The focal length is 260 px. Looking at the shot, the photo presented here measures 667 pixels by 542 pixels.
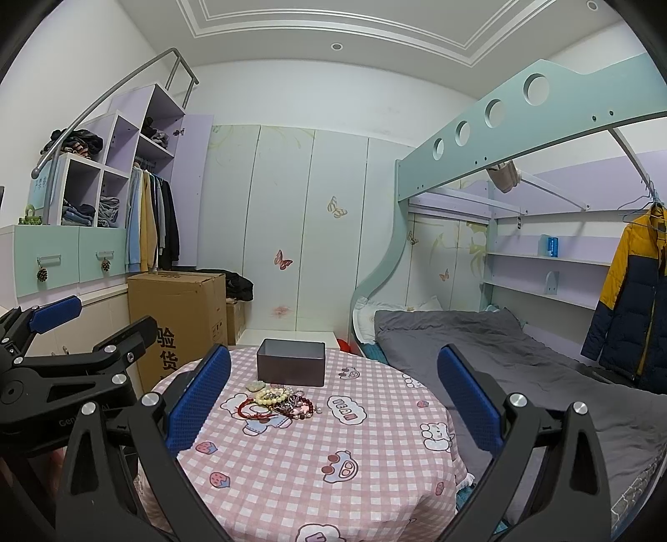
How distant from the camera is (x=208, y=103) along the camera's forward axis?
1523 millimetres

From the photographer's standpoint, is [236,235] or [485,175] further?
[485,175]

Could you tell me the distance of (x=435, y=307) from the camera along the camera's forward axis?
1822 mm

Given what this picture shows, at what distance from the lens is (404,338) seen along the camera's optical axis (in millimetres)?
1340

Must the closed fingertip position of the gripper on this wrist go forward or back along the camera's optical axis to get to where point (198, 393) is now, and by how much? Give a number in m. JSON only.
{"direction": "back", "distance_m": 0.050}

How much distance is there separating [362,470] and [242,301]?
1494 mm

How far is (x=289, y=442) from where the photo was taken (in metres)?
0.32

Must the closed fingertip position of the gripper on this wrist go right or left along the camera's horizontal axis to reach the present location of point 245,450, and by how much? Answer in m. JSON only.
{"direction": "left", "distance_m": 0.125}

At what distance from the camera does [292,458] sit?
0.29m

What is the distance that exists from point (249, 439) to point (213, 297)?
0.90 metres

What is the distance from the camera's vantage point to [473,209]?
5.926ft

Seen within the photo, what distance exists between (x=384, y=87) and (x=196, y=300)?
2.05 m

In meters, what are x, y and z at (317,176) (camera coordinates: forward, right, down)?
(1.686, -0.100, -0.651)

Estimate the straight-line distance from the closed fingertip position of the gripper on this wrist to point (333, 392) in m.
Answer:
0.41

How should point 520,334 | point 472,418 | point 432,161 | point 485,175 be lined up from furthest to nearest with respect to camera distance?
1. point 485,175
2. point 520,334
3. point 432,161
4. point 472,418

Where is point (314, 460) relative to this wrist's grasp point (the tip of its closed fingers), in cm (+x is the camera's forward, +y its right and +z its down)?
(15.7, -2.5, 22.4)

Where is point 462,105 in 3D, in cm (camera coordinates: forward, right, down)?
(179.8, 119.8, -153.8)

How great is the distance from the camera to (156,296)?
94.6 centimetres

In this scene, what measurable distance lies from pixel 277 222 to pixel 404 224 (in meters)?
0.88

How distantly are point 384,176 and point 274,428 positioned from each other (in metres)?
1.74

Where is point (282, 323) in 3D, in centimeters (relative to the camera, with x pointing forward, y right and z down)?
(175.4, -34.6, 35.7)

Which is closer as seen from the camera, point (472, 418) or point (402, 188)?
point (472, 418)

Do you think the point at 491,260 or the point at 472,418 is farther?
the point at 491,260

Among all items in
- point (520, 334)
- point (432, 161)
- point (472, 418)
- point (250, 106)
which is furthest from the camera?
point (250, 106)

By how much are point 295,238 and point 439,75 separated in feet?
6.19

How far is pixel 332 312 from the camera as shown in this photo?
1.79m

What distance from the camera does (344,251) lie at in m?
1.76
